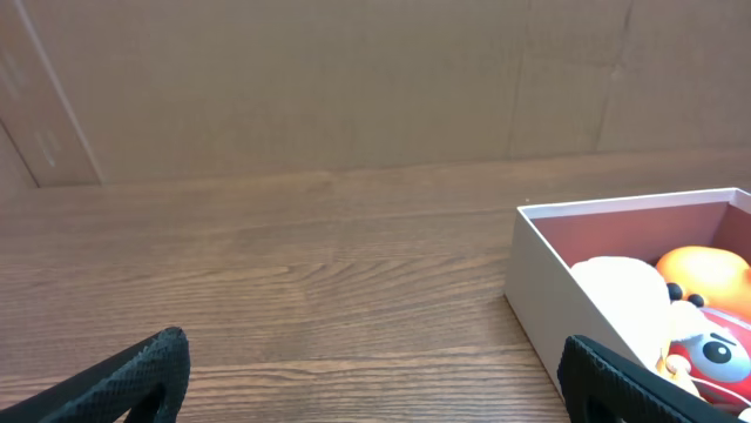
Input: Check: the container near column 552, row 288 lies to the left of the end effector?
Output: No.
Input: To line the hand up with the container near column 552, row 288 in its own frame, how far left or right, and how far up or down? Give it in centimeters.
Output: right by 12.1 / down by 8.9
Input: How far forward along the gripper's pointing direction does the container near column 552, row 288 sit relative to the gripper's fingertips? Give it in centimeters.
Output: 14.2
